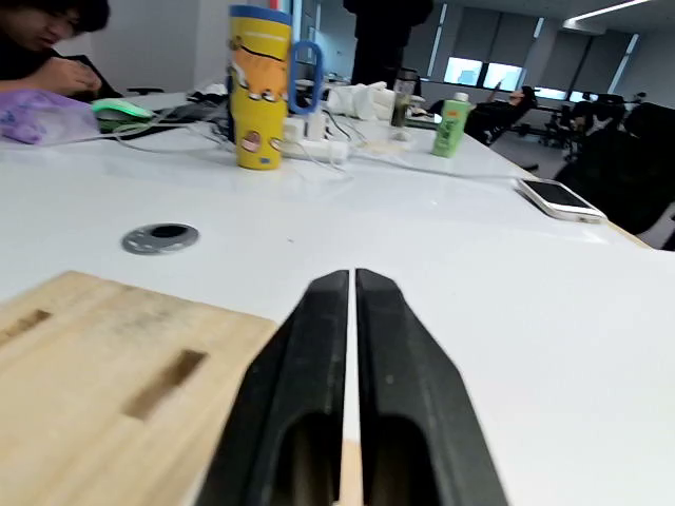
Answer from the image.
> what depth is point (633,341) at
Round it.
That's 24 cm.
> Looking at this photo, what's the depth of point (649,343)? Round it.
Somewhere near 24 cm.
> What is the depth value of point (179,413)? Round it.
Somewhere near 12 cm.
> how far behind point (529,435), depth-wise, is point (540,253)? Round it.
21 cm behind.
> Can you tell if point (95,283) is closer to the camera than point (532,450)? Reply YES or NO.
NO.
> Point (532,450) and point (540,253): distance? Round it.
Close to 27 cm.
